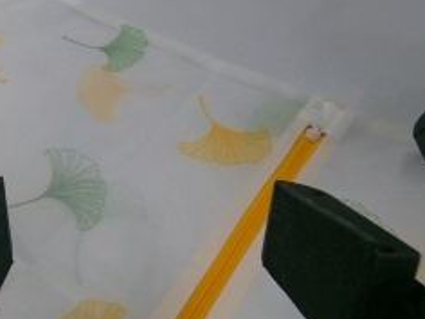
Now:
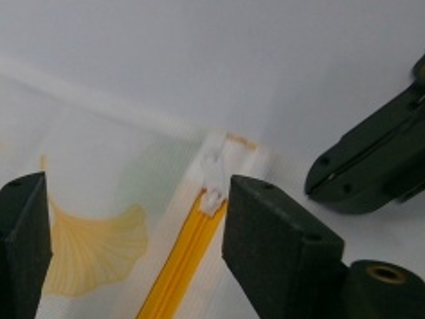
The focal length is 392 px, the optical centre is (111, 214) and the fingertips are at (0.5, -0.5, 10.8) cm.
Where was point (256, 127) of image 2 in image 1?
[354, 95]
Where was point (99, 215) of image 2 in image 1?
[241, 129]
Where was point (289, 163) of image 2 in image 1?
[367, 120]
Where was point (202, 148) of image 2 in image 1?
[308, 103]
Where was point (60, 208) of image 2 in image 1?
[215, 122]
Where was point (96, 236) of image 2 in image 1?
[239, 140]
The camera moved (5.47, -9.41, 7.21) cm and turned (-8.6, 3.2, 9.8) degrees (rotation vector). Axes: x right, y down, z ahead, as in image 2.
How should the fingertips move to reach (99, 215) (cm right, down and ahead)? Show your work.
In image 1: (241, 129)
Lens distortion: small
Corrected for the turn = (241, 129) rotated by (8.6, -3.2, -9.8) degrees = (201, 47)
Disparity in y = 47 - 215 = -168 px
Pixels from centre = 47 - 214 = -167 px
Depth = (focal length * move down - pixels from centre * move ahead) / disparity = (392 * (-9.41) - (-167) * 7.21) / (-168) = (-3688.72 - (-1204.07)) / (-168) = -2484.65 / (-168) = 14.8 cm
Right of the camera = (x - centre x) * depth / focal length = (99 - 111) * 14.8 / 392 = -0.5 cm
Down from the camera = (y - centre y) * depth / focal length = (215 - 214) * 14.8 / 392 = 0.0 cm
Offset = (right, down, depth) - fingertips = (-0.5, 0.0, 14.8) - (0.5, -0.5, 10.8) = (-1.0, 0.5, 4.0) cm
Between the fingers? no
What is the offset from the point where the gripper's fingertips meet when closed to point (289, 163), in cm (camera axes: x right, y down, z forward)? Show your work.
In image 1: (367, 120)
Lens distortion: small
Corrected for the turn = (367, 120) rotated by (8.6, -3.2, -9.8) degrees = (325, 17)
Disparity in y = 17 - 163 = -146 px
Pixels from centre = 17 - 214 = -197 px
Depth = (focal length * move down - pixels from centre * move ahead) / disparity = (392 * (-9.41) - (-197) * 7.21) / (-146) = (-3688.72 - (-1420.37)) / (-146) = -2268.35 / (-146) = 15.5 cm
Right of the camera = (x - centre x) * depth / focal length = (289 - 111) * 15.5 / 392 = 7.0 cm
Down from the camera = (y - centre y) * depth / focal length = (163 - 214) * 15.5 / 392 = -2.0 cm
Offset = (right, down, depth) - fingertips = (7.0, -2.0, 15.5) - (0.5, -0.5, 10.8) = (6.5, -1.5, 4.7) cm
Between the fingers? no
